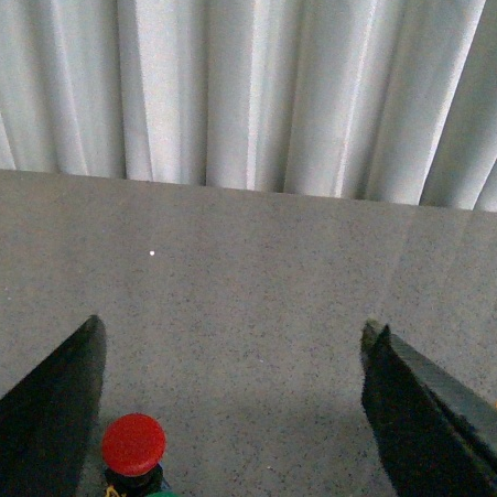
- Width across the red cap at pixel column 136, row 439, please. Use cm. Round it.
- 4 cm
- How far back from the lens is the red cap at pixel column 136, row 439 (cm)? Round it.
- 26 cm
